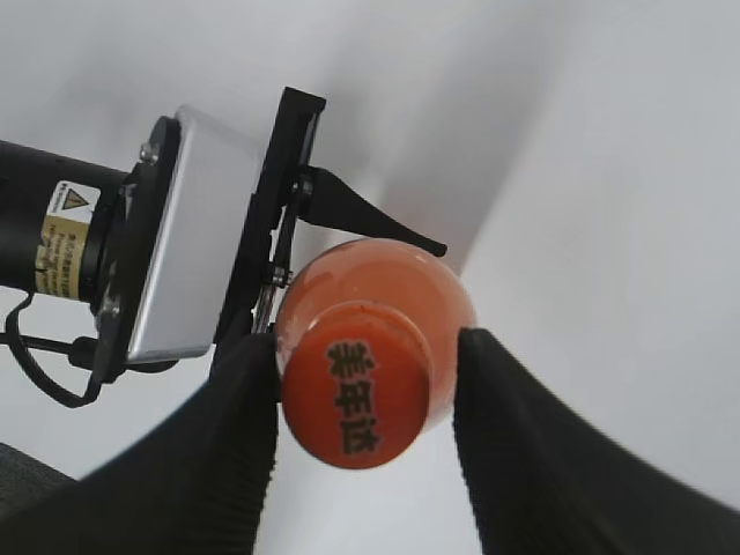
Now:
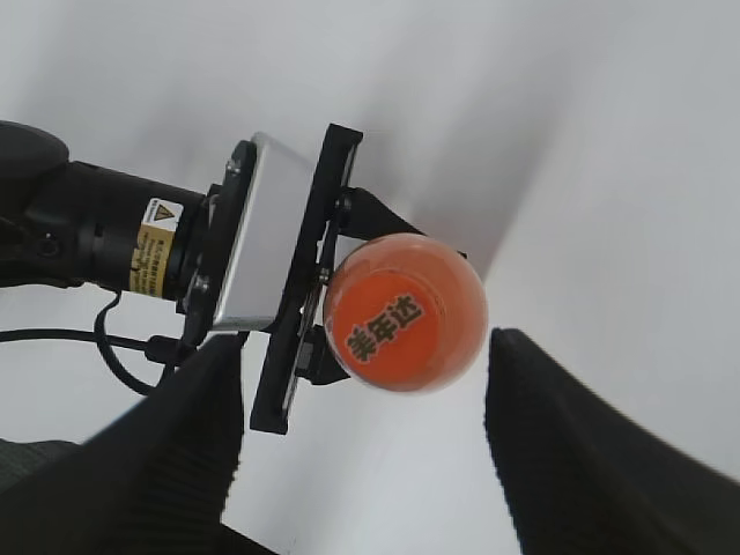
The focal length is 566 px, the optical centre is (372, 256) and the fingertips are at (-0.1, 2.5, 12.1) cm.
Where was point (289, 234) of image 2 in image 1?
[227, 239]
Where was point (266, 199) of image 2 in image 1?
[194, 198]
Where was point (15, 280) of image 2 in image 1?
out of view
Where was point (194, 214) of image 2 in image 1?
[114, 201]
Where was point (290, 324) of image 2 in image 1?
[240, 329]
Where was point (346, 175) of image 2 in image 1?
[306, 149]
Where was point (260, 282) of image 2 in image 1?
[189, 305]
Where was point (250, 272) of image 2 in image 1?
[174, 293]
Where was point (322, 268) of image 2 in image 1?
[275, 268]
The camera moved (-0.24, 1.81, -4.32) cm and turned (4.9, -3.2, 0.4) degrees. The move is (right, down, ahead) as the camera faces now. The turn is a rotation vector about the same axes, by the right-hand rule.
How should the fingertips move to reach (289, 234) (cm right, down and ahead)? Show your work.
In image 1: (227, 239)
Lens distortion: small
Without the rotation = (227, 239) rotated by (-4.9, 3.2, -0.4) degrees = (260, 288)
Parallax in y = 288 - 234 = 54 px
Pixels from centre = 288 - 256 = 32 px
Depth = (focal length · move down - pixels from centre · move ahead) / parallax = (566 · 1.81 - 32 · (-4.32)) / 54 = (1024.46 - (-138.24)) / 54 = 1162.7 / 54 = 21.5 cm
Right of the camera = (x - centre x) · depth / focal length = (289 - 372) · 21.5 / 566 = -3.2 cm
Down from the camera = (y - centre y) · depth / focal length = (234 - 256) · 21.5 / 566 = -0.8 cm
From the fingertips = (right, down, depth) - fingertips = (-3.2, -0.8, 21.5) - (-0.1, 2.5, 12.1) = (-3.1, -3.3, 9.4) cm
Would the fingertips close on that exact spot? no
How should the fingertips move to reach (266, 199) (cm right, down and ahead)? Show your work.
In image 1: (194, 198)
Lens distortion: small
Without the rotation = (194, 198) rotated by (-4.9, 3.2, -0.4) degrees = (229, 248)
Parallax in y = 248 - 199 = 49 px
Pixels from centre = 248 - 256 = -8 px
Depth = (focal length · move down - pixels from centre · move ahead) / parallax = (566 · 1.81 - (-8) · (-4.32)) / 49 = (1024.46 - 34.56) / 49 = 989.9 / 49 = 20.2 cm
Right of the camera = (x - centre x) · depth / focal length = (266 - 372) · 20.2 / 566 = -3.8 cm
Down from the camera = (y - centre y) · depth / focal length = (199 - 256) · 20.2 / 566 = -2.0 cm
From the fingertips = (right, down, depth) - fingertips = (-3.8, -2.0, 20.2) - (-0.1, 2.5, 12.1) = (-3.7, -4.5, 8.1) cm
Would the fingertips close on that exact spot? no
